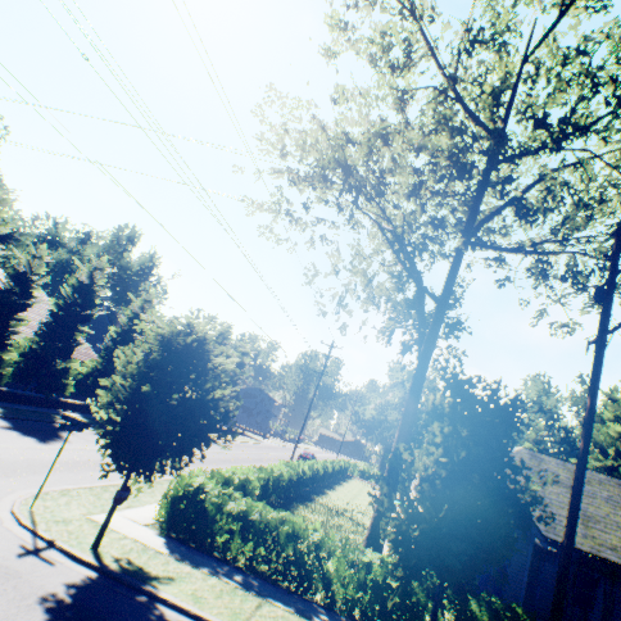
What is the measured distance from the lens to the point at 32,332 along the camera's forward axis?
31453mm

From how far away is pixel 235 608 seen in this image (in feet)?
31.8

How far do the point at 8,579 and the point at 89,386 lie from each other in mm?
29817

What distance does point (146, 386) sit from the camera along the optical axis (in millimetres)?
10955

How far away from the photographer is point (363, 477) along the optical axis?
6443 cm

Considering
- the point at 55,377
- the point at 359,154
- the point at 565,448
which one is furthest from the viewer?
the point at 565,448

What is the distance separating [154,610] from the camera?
8811 mm

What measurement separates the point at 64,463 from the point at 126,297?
64.4 meters

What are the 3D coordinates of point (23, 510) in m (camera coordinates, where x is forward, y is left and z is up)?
(11.36, 7.44, -5.24)

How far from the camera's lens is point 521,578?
58.7 feet

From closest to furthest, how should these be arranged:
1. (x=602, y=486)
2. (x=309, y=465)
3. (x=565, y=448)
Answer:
(x=602, y=486), (x=309, y=465), (x=565, y=448)

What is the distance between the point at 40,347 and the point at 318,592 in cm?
2533

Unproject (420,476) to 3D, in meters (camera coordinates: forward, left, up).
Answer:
(8.96, -2.48, -3.72)

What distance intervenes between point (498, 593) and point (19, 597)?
19.0m

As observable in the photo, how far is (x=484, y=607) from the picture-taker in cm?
1061

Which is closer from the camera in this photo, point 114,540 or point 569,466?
point 114,540

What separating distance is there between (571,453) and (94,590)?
81.3m

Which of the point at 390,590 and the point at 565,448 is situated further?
the point at 565,448

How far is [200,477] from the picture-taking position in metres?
13.4

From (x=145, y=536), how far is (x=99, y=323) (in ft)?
193

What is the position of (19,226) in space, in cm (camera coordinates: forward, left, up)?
(2951, 1944, 565)

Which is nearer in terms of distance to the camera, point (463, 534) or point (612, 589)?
point (463, 534)

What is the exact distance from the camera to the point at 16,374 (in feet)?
91.7
